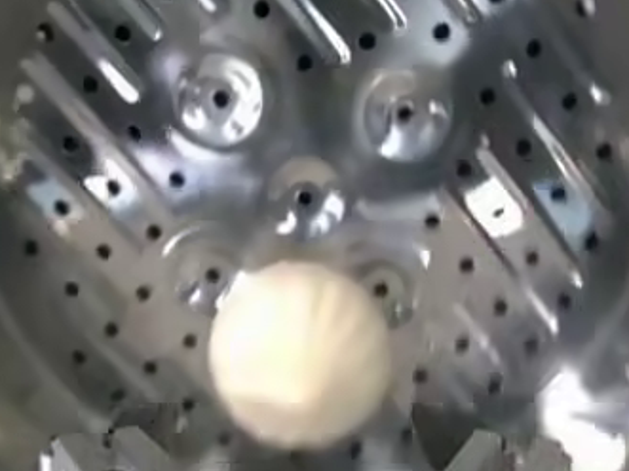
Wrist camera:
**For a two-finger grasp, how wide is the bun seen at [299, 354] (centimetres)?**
Approx. 7.3 centimetres.

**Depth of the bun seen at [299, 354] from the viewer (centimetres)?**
Approx. 23.1 centimetres.

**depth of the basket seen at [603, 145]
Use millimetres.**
Approx. 246 millimetres.

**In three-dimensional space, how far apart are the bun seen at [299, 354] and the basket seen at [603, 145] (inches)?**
Approx. 5.8 inches.

